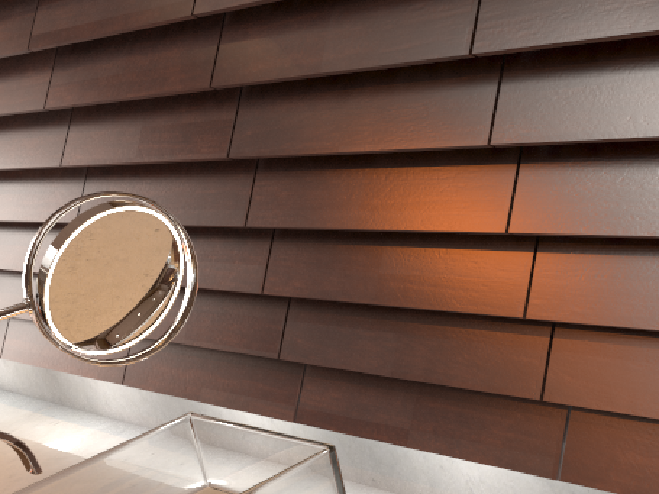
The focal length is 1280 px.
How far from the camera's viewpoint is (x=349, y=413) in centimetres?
339

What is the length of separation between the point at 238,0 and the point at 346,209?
22.8 inches

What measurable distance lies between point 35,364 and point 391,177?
232 cm

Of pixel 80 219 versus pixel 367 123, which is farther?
pixel 367 123

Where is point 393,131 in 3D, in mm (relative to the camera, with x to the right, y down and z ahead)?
(144, -261, 2889)

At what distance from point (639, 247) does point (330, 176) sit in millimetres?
938

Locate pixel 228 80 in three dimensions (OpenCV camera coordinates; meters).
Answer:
(-0.26, -0.43, 3.31)

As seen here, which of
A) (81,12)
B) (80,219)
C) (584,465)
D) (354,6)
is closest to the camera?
(80,219)

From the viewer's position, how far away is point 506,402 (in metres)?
2.96

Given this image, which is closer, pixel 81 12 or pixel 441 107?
pixel 441 107

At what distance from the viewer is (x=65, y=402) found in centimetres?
523

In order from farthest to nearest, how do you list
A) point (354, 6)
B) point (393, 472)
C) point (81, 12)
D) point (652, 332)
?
point (81, 12), point (393, 472), point (354, 6), point (652, 332)

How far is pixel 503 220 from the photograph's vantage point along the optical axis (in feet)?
8.81

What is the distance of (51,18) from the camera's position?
4026mm

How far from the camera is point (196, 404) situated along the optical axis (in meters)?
4.37

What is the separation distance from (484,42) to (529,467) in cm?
96

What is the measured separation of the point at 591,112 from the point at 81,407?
320 centimetres

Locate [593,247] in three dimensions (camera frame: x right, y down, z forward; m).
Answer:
(0.54, 0.00, 2.60)

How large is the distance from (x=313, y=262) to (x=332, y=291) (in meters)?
0.12

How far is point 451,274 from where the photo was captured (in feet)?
9.57

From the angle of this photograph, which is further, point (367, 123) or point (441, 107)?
point (367, 123)

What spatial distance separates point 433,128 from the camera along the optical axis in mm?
2782

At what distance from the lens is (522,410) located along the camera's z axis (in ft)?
9.55
